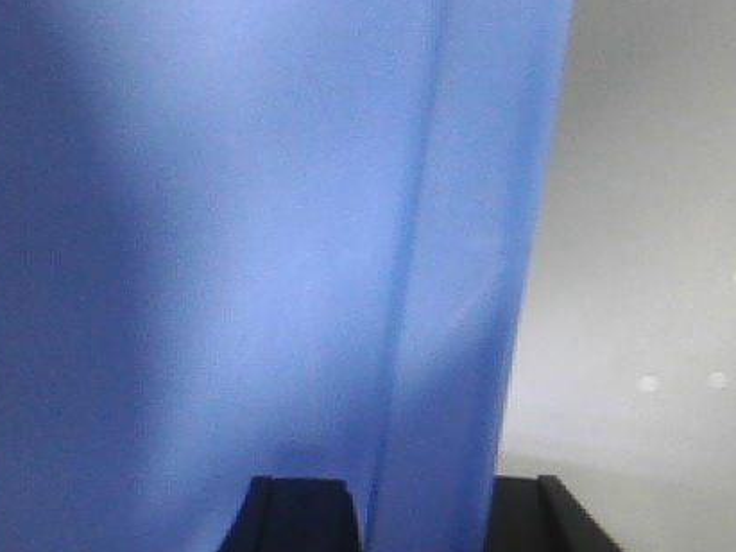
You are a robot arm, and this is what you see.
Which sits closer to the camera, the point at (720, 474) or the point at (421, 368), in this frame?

the point at (421, 368)

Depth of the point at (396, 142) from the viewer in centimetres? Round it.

14 cm

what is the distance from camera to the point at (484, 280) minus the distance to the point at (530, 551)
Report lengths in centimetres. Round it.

3 cm

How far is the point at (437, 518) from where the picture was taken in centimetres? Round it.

10 cm

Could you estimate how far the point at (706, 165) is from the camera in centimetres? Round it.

97 cm

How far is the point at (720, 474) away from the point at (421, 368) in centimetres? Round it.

93 cm

